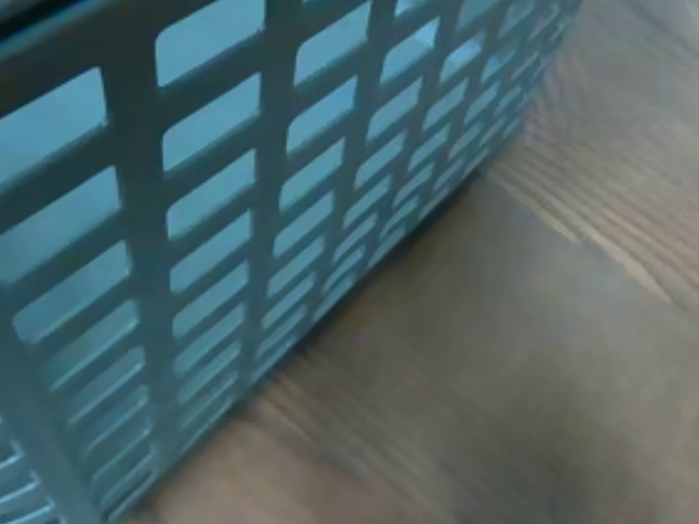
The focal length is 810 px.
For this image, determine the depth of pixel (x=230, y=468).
Roughly 34.1 centimeters
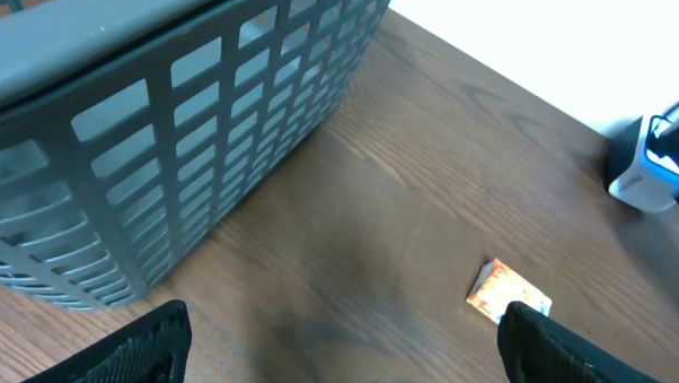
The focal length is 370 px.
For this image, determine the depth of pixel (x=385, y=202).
Roughly 41.5 centimeters
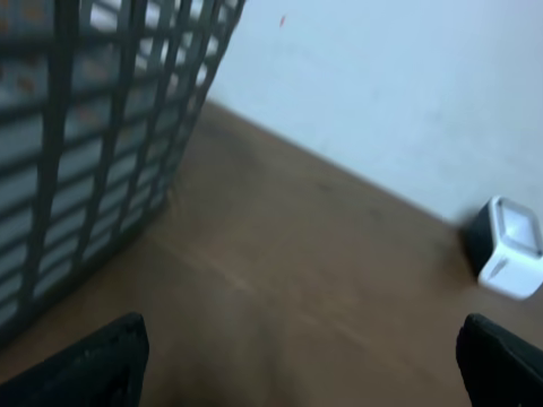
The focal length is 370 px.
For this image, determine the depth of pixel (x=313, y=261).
Roughly 39.3 centimeters
